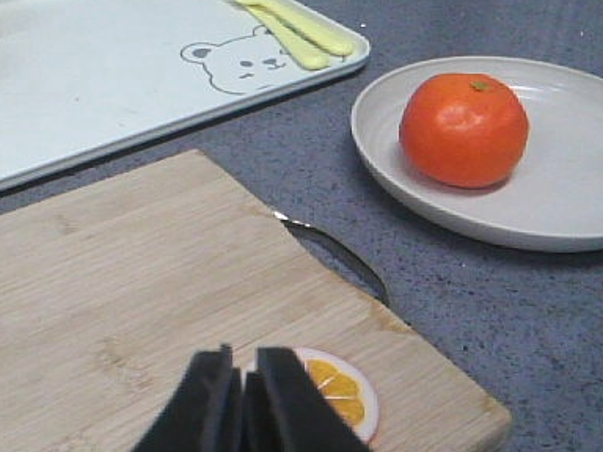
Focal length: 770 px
I'm trying to figure out if the spot at (497, 344) or the spot at (171, 55) is closer to the camera. Which? Answer: spot at (497, 344)
Determine whether the spot at (115, 231) is positioned farther from the camera than the spot at (575, 82). True or false? Answer: False.
How far from the camera would you say the spot at (341, 444) is? Give it in metres. Digits only. Answer: 0.091
distance from camera to the spot at (402, 16)? Give it in metres. Digits only. Answer: 0.673
Check whether the distance from the camera to the spot at (160, 352) exceeds 0.68 m. True or false? Answer: False.
Checking: how far is the spot at (160, 352) from the spot at (497, 344)? Give it in metres. Digits only. Answer: 0.157
Report the point-to-point distance between the spot at (115, 231) and the spot at (341, 444). Give it in metres. Digits only. Answer: 0.319
